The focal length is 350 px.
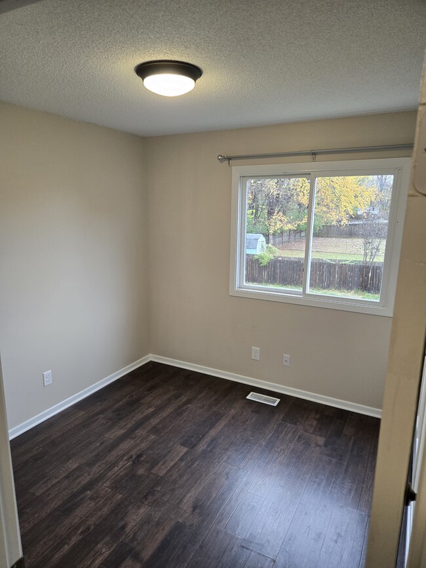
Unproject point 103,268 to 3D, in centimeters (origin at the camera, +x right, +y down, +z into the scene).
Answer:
(-107, -15, 345)

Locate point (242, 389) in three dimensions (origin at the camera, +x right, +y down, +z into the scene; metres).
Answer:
(0.29, 1.06, 3.55)

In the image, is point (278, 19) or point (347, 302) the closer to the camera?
point (278, 19)

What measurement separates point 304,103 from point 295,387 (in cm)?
245

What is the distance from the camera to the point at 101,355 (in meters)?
3.54

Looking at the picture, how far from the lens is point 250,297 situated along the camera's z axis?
3486 mm

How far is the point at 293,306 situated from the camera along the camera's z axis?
3289 millimetres

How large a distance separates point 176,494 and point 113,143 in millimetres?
3017

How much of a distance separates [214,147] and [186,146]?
12.7 inches

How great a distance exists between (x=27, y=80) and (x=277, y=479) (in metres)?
2.91

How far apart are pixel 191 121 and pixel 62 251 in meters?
1.57

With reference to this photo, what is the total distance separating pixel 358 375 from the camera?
310cm

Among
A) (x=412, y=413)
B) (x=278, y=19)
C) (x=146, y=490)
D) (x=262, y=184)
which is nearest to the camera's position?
(x=412, y=413)

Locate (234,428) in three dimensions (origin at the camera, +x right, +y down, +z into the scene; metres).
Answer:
(0.18, 1.19, 2.92)

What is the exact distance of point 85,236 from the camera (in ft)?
10.6

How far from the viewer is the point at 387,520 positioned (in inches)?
34.3

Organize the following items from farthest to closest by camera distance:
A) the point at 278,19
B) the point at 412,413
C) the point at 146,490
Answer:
1. the point at 146,490
2. the point at 278,19
3. the point at 412,413

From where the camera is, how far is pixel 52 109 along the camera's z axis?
2.66 metres

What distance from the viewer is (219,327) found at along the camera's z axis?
3723 mm

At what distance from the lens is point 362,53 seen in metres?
1.63

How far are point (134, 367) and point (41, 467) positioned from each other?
1618 millimetres

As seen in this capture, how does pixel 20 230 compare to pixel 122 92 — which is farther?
pixel 20 230

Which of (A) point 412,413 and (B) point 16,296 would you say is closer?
(A) point 412,413
